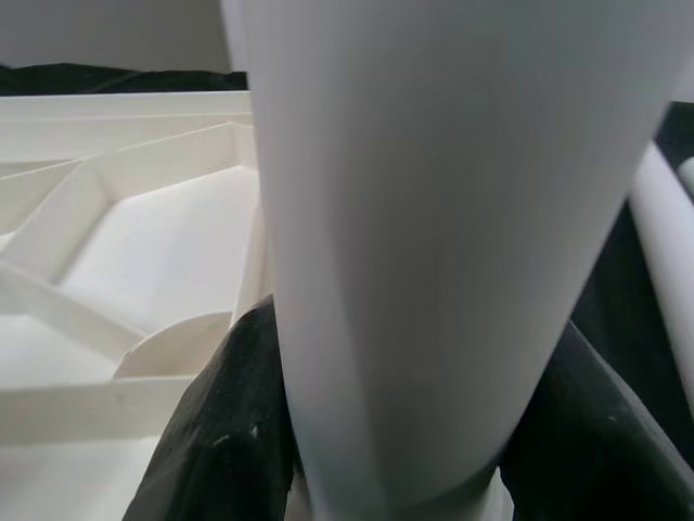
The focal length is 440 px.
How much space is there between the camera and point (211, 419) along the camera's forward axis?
0.056 meters

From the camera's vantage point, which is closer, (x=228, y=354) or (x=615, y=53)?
(x=615, y=53)

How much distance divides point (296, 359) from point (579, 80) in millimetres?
46

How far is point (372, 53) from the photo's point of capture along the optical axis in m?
0.044

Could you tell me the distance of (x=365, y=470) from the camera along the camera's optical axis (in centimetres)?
6.0

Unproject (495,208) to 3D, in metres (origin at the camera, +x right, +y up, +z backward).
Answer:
(0.017, 0.005, -0.050)

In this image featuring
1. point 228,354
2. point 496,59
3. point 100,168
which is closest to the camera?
point 496,59

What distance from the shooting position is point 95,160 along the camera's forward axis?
0.289 meters

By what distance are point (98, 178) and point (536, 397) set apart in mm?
309

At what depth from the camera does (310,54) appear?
0.153ft

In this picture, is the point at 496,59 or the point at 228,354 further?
the point at 228,354

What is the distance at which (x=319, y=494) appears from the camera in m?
0.065

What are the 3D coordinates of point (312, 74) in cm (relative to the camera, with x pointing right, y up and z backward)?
(-0.4, 2.0, -4.7)

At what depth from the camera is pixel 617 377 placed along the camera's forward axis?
0.197ft

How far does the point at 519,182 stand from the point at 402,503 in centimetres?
4.6

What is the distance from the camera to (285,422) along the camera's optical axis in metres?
0.062

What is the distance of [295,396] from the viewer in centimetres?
6.1

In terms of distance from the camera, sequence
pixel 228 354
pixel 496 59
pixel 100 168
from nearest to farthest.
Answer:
pixel 496 59
pixel 228 354
pixel 100 168

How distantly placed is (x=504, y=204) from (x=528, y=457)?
36 millimetres

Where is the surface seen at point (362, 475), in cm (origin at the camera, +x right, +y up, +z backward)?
(0.2, -3.0, -6.0)

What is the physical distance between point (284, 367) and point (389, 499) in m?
0.024

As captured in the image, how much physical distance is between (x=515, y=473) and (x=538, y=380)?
1.5 centimetres

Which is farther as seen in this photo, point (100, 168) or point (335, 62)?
point (100, 168)
